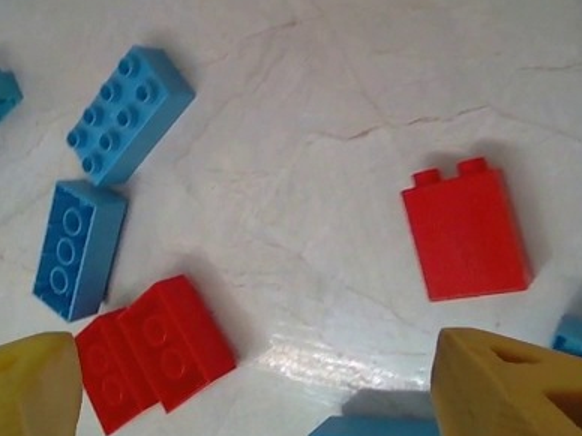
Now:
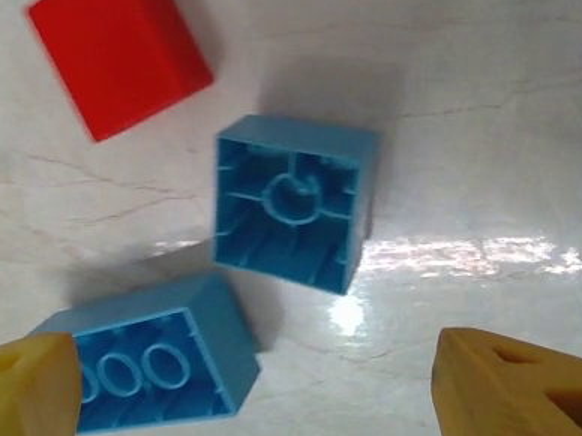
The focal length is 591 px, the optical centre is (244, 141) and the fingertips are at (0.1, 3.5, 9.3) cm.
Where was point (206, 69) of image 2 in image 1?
[531, 269]
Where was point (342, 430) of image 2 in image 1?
out of view
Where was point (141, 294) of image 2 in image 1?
[408, 424]
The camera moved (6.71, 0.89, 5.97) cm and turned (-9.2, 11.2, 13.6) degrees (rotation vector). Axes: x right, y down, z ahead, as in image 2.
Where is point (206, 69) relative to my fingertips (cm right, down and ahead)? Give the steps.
Same point in image 1: (531, 269)
Lens distortion: small
Corrected for the turn = (531, 269) rotated by (9.2, -11.2, -13.6) degrees = (406, 115)
Disparity in x = 406 - 206 = 200 px
Pixels from centre = 406 - 244 = 162 px
Depth = (focal length * move right - pixels from centre * move ahead) / disparity = (591 * 6.71 - 162 * 5.97) / 200 = (3965.61 - 967.14) / 200 = 2998.47 / 200 = 15.0 cm
Right of the camera = (x - centre x) * depth / focal length = (206 - 244) * 15.0 / 591 = -1.0 cm
Down from the camera = (y - centre y) * depth / focal length = (69 - 141) * 15.0 / 591 = -1.8 cm
From the fingertips = (right, down, depth) - fingertips = (-1.0, -1.8, 15.0) - (0.1, 3.5, 9.3) = (-1.1, -5.3, 5.7) cm
Would closing now pinch that exact spot? no
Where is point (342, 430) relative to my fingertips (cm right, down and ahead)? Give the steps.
Same point in image 1: out of view, so can't triangulate
Depth: about 16.4 cm
Right of the camera = (x - centre x) * depth / focal length = (342 - 244) * 16.4 / 591 = 2.7 cm
Down from the camera = (y - centre y) * depth / focal length = (430 - 141) * 16.4 / 591 = 8.0 cm
From the fingertips = (right, down, depth) - fingertips = (2.7, 8.0, 16.4) - (0.1, 3.5, 9.3) = (2.6, 4.5, 7.1) cm
Would closing now pinch that exact spot? no
